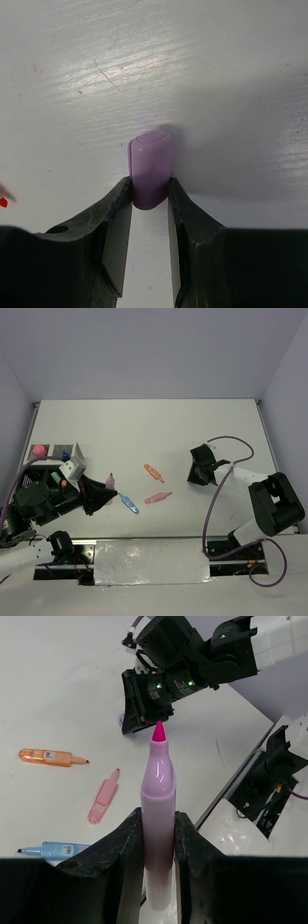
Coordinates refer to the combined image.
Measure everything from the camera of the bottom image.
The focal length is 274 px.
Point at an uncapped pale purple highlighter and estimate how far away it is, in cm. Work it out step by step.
Position in the image: (159, 790)
Edge pixels: (142, 816), (174, 816)
Apparent span = 174 - 142 = 32 px
Actual span ≈ 1.3 cm
Depth = focal length · actual span / apparent span = 274 · 1.3 / 32 = 11.1 cm
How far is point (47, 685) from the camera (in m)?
0.55
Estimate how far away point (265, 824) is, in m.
0.58
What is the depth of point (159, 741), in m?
0.10
